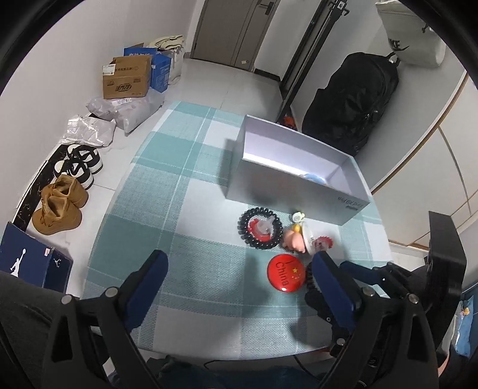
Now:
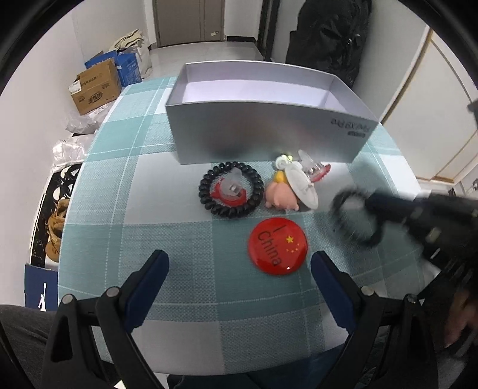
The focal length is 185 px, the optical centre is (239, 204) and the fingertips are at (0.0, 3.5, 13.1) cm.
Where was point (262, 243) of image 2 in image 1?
[278, 269]
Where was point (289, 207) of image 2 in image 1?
[299, 250]
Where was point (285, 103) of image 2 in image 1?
[312, 180]
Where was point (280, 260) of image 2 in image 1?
[288, 282]
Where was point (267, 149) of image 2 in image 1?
[289, 205]
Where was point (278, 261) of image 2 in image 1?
[286, 282]
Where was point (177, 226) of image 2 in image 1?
[220, 245]
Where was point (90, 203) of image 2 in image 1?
[140, 204]
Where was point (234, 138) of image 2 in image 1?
[270, 193]
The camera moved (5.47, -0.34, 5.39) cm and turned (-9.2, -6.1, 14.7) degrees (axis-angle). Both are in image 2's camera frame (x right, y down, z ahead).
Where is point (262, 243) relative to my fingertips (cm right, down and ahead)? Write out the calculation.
Same point in image 1: (278, 269)
Lens distortion: small
Without the rotation = (278, 269) rotated by (9.2, 6.1, -14.7) degrees = (309, 225)
Shift in x = 309 − 262 = 47 px
Pixels from centre = 309 − 239 = 70 px
Depth = (focal length × move right − pixels from centre × move ahead) / shift = (185 × 5.47 − 70 × 5.39) / 47 = (1011.95 − 377.3) / 47 = 634.65 / 47 = 13.5 cm
Right of the camera = (x − centre x) × depth / focal length = (262 − 239) × 13.5 / 185 = 1.7 cm
Down from the camera = (y − centre y) × depth / focal length = (243 − 204) × 13.5 / 185 = 2.8 cm
From the fingertips = (right, down, depth) − fingertips = (1.7, 2.8, 13.5) − (0.0, 3.5, 13.1) = (1.7, -0.7, 0.4) cm
Would closing now pinch that exact spot? maybe
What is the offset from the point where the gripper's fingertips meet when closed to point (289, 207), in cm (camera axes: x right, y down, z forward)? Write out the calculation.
Same point in image 1: (299, 250)
Lens distortion: too large to triangulate
Depth ≈ 12.3 cm
Right of the camera = (x − centre x) × depth / focal length = (289 − 239) × 12.3 / 185 = 3.3 cm
Down from the camera = (y − centre y) × depth / focal length = (207 − 204) × 12.3 / 185 = 0.2 cm
From the fingertips = (right, down, depth) − fingertips = (3.3, 0.2, 12.3) − (0.0, 3.5, 13.1) = (3.3, -3.3, -0.8) cm
Would closing now pinch that exact spot? no
